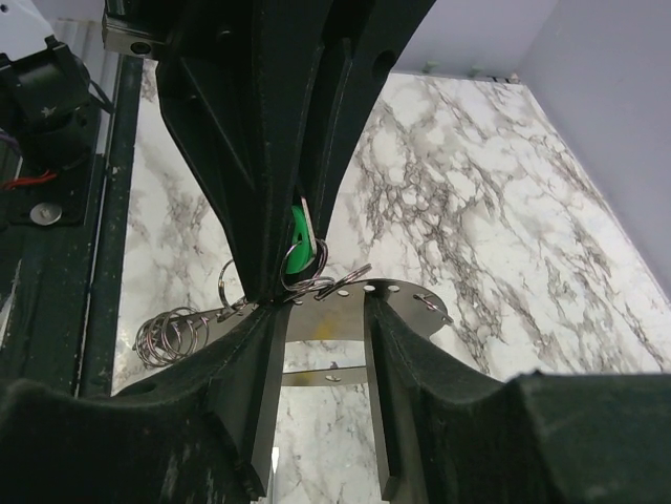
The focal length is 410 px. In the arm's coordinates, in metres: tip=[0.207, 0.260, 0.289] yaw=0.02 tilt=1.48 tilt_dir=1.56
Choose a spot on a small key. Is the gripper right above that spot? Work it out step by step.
Small key: at (299, 244)
Where the gripper would land: (322, 309)
Error right in the picture ≈ -0.013 m
Error up in the picture ≈ 0.007 m
Picture right, in the arm's axes = (cos(yaw), sin(yaw)) = (cos(0.02), sin(0.02)) = (1.000, 0.020)
Picture up, in the arm's axes = (-sin(yaw), cos(yaw)) = (-0.020, 1.000)
Move = error right × picture right + error up × picture up = -0.013 × (1.000, 0.020) + 0.007 × (-0.020, 1.000) = (-0.013, 0.007) m
Target = tip + move = (0.207, 0.260) + (-0.013, 0.007) = (0.194, 0.267) m
Length of the move = √((-0.013)² + 0.007²) = 0.015 m
Lined up (within 0.02 m)? 0.015 < 0.02, so yes
